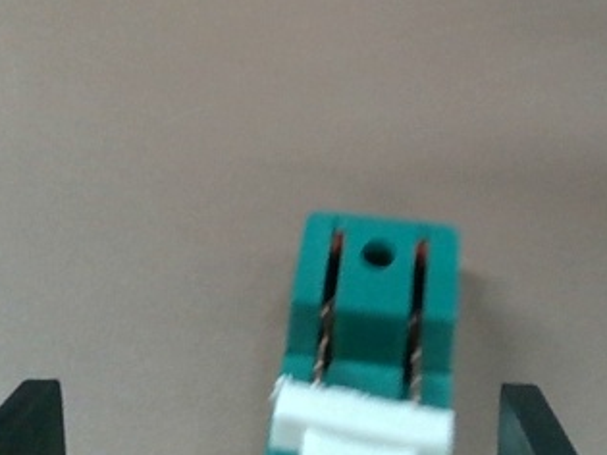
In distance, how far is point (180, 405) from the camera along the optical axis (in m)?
0.218

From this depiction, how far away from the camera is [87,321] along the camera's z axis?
0.235m

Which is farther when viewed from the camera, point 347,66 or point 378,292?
point 347,66

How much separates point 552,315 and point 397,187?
0.220ft

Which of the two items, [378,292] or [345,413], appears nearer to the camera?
[345,413]

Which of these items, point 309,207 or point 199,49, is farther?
point 199,49

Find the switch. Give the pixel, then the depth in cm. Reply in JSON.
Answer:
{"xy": [370, 301], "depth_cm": 18.3}

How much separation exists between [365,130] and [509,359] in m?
0.100

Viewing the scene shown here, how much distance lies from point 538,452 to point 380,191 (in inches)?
5.66

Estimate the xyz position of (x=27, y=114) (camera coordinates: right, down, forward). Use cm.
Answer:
(-10.6, -4.4, 28.8)

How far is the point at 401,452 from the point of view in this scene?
15.1 centimetres

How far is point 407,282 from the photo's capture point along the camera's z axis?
0.185 metres

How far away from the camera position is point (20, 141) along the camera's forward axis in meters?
0.280

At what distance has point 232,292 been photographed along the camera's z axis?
239mm

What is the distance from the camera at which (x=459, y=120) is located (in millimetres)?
280

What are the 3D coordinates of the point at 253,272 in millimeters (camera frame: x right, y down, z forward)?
(-16, 14, 243)

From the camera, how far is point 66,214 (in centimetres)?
25.9

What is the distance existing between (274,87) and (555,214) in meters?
0.117
